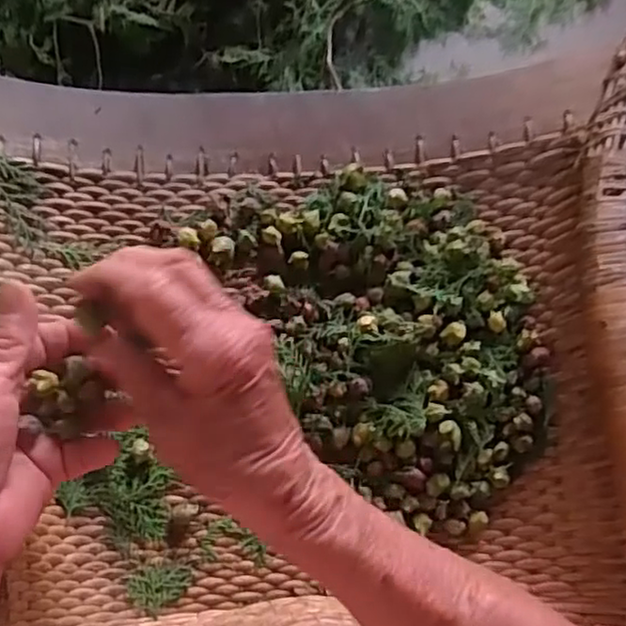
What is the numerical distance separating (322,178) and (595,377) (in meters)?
0.23

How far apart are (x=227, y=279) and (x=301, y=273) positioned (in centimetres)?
5.2

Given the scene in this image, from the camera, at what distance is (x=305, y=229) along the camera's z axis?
48.3 centimetres

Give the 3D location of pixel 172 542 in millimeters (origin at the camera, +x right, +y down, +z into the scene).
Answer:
(-95, 156, 409)

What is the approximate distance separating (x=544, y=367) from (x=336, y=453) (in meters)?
0.15

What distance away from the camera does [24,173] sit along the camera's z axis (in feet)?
1.41

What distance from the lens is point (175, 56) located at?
31.99 inches

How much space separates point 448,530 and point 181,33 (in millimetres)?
638

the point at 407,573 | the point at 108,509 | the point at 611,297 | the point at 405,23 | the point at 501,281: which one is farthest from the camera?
the point at 405,23

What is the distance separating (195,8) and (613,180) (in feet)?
1.78

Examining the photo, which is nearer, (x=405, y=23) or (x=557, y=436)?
(x=557, y=436)

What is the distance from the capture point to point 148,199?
0.47 m

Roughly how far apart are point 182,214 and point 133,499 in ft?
0.67

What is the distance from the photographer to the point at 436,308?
18.49 inches

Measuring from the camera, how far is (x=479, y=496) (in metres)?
0.45

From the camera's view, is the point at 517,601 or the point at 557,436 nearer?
the point at 517,601

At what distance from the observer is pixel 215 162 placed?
0.50m

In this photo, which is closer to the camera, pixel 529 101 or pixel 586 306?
pixel 586 306

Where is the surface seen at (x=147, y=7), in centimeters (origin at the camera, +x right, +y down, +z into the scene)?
(-19.4, -32.9, 78.7)

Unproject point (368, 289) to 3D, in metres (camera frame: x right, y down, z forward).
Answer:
(0.035, -0.011, 0.489)

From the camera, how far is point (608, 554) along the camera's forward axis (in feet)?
1.30

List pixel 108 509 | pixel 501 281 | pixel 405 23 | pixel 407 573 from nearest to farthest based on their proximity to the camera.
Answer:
pixel 407 573
pixel 108 509
pixel 501 281
pixel 405 23

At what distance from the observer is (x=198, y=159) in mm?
492
